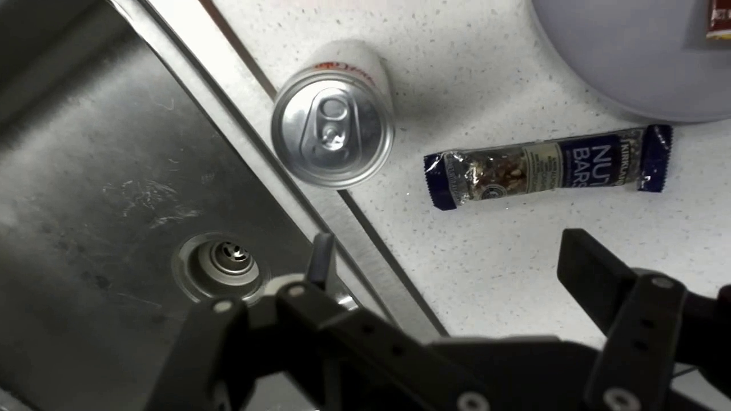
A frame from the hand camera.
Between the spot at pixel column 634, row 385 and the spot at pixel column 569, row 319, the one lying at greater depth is the spot at pixel column 569, row 319.
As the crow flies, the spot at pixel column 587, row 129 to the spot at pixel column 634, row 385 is 0.255m.
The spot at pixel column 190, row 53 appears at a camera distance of 0.268m.
